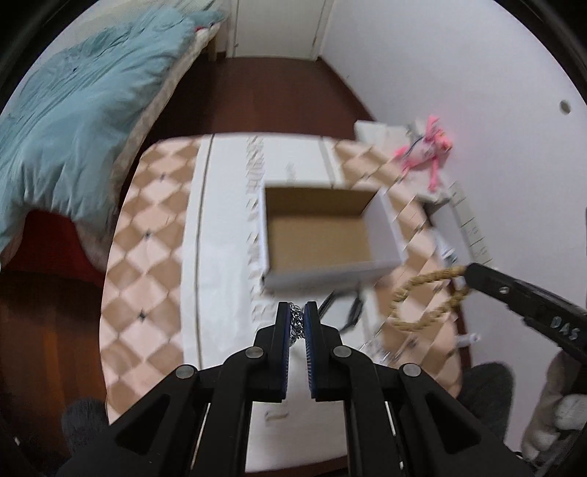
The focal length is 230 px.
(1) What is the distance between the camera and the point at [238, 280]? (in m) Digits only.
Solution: 0.294
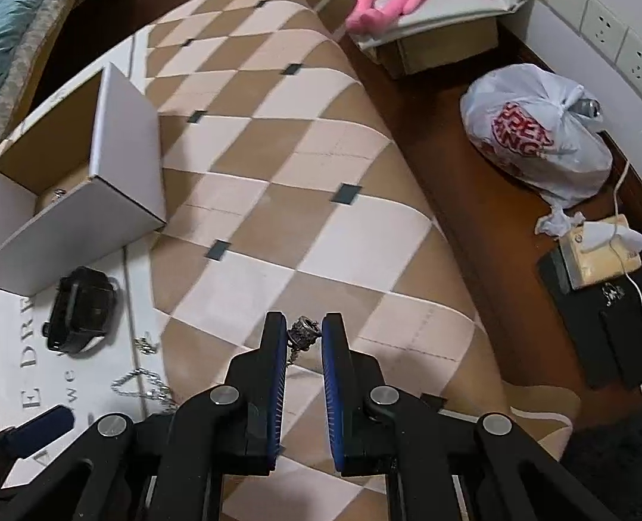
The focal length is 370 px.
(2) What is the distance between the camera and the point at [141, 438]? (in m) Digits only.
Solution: 0.067
